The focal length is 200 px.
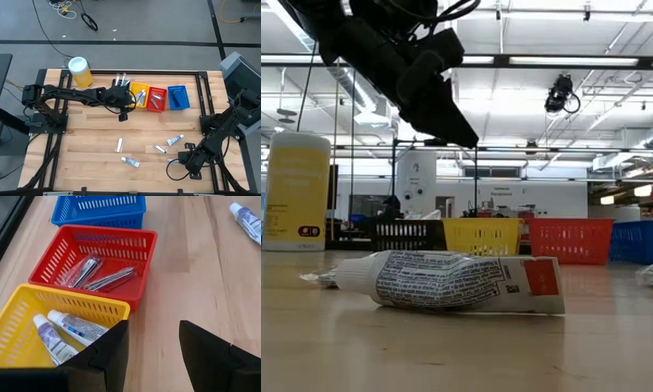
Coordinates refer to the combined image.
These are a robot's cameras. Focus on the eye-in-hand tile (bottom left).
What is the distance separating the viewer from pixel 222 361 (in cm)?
6.2

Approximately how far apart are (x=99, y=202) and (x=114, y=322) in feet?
0.85

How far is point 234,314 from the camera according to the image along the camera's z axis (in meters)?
0.26

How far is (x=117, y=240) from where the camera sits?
30.4cm

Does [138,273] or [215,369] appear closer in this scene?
[215,369]

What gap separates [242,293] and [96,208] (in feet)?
1.03

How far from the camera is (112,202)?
15.65 inches

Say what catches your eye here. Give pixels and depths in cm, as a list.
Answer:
- yellow basket (7, 339): 24.8 cm

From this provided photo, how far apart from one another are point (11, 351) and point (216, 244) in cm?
33.5

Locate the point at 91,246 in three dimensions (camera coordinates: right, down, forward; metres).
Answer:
(-0.063, -0.078, 0.325)

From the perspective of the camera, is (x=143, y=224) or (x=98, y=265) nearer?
(x=98, y=265)

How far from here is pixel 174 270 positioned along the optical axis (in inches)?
12.06

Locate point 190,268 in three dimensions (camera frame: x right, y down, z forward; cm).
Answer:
(9.3, -4.0, 30.4)

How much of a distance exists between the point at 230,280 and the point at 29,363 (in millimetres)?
297

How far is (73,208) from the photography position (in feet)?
1.30

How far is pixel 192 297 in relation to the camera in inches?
10.93

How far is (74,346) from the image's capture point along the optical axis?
0.26 metres

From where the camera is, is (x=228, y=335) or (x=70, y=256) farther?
(x=70, y=256)
